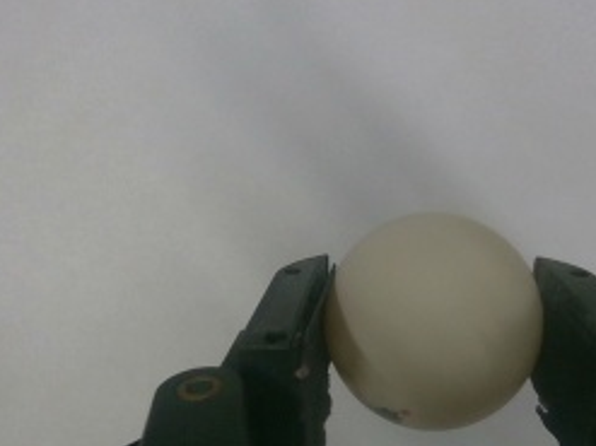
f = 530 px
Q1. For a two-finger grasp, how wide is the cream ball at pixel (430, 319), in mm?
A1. 37 mm

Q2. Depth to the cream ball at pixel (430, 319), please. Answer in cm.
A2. 8.6 cm

